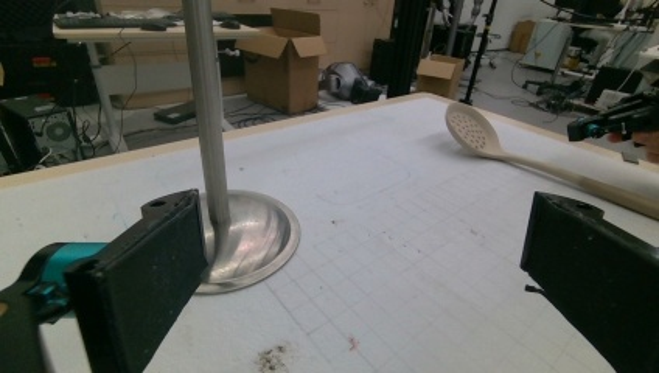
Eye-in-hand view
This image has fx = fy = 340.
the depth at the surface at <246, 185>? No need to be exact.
16 in
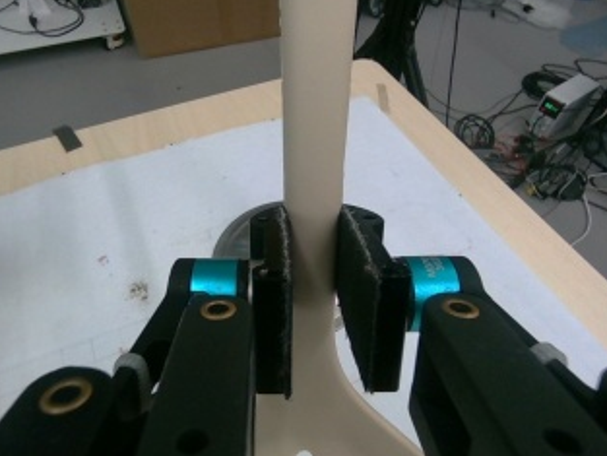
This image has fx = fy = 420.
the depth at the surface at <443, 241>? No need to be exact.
17 in
